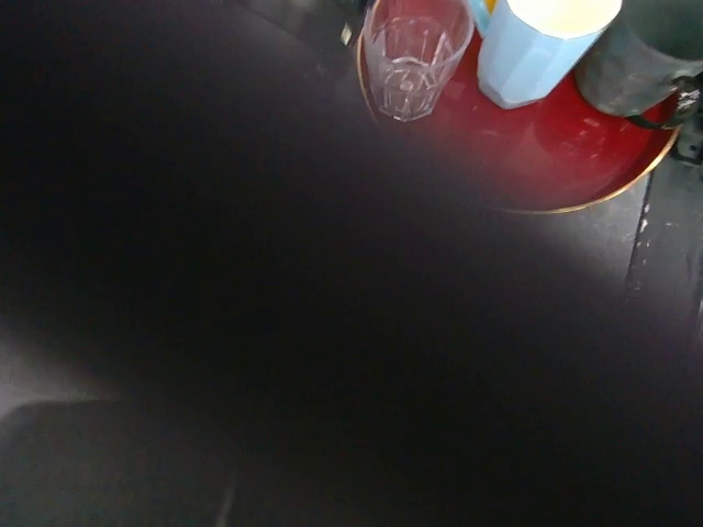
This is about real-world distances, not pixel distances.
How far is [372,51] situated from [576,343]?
0.300 m

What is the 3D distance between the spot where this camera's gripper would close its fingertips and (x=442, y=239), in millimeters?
251

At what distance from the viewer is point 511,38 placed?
0.317 m

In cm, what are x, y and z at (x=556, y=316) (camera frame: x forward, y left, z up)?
(37.2, -17.2, -4.5)

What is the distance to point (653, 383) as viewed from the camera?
1.178ft

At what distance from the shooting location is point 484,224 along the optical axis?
0.388 metres

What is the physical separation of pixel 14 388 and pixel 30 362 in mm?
23

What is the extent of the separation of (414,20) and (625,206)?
253 millimetres

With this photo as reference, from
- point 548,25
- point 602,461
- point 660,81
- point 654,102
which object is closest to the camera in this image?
point 602,461

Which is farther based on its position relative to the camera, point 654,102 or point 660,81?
point 654,102

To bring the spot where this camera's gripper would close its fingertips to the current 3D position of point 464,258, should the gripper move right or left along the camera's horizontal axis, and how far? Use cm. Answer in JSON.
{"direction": "right", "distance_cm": 9.6}

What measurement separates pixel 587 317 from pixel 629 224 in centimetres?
9.7

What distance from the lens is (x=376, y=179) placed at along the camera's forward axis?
395 mm

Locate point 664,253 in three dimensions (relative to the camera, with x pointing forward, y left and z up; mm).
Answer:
(382, -274, 11)

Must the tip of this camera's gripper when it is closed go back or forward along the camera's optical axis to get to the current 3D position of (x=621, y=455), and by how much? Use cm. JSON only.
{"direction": "back", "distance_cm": 11.7}

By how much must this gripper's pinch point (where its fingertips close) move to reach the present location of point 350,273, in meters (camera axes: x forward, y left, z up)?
(0.230, 0.004, 0.011)

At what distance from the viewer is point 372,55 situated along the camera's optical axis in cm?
35.4

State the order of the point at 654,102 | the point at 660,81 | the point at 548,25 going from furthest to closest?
the point at 654,102
the point at 660,81
the point at 548,25

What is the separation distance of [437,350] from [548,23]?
260mm

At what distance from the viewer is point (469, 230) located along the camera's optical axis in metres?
0.387

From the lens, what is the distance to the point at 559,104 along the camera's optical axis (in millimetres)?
406

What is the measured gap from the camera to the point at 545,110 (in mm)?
405

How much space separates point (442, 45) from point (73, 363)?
1.378 ft

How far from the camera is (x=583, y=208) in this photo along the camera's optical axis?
0.368 metres

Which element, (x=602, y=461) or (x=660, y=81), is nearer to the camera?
(x=602, y=461)

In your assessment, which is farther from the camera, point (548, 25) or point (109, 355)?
point (109, 355)

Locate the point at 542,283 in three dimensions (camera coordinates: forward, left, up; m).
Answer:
(0.378, -0.162, -0.017)
